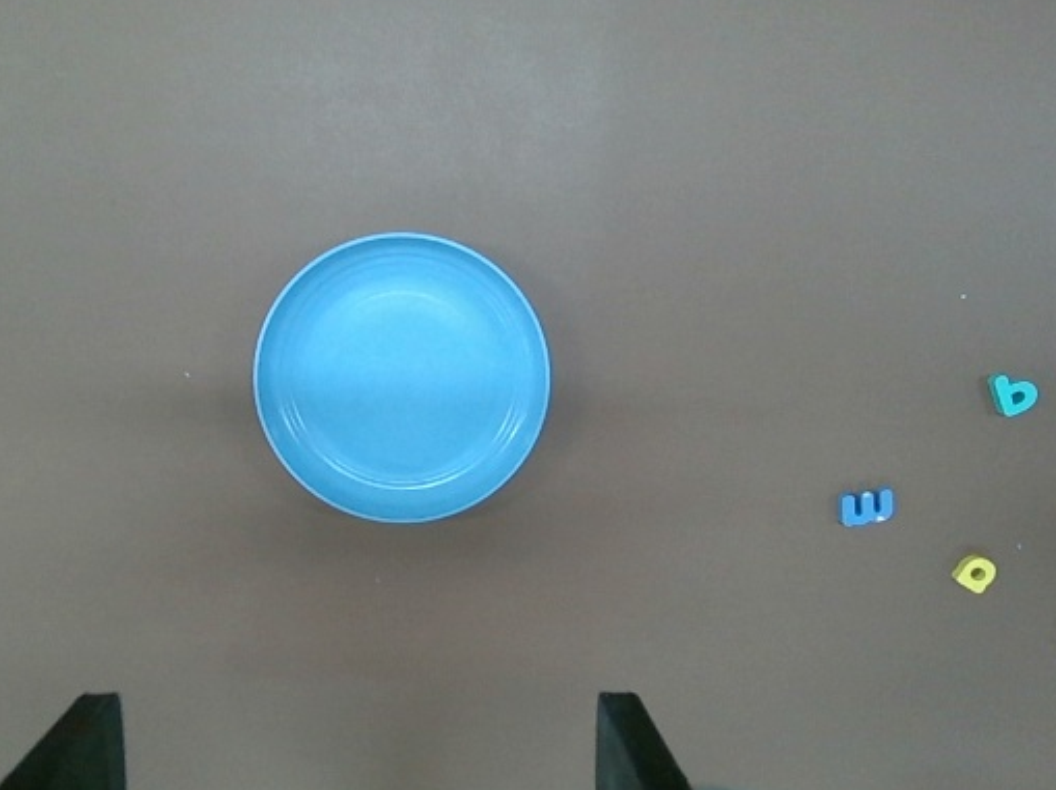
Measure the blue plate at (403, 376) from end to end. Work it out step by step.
Physical span ≈ 19.8 cm
Edges: (262, 424), (542, 331)
Span in pixels = √((542 - 262)² + (424 - 331)²) = 295 px
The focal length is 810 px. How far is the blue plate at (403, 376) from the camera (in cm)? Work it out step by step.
Depth = focal length × physical span / span in pixels = 810 × 19.8 / 295 = 54.4 cm
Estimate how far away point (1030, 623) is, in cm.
60.2
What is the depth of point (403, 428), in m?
0.562
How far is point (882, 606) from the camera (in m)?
0.599
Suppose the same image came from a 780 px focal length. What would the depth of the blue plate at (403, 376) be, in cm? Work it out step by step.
Depth = focal length × physical span / span in pixels = 780 × 19.8 / 295 = 52.4 cm
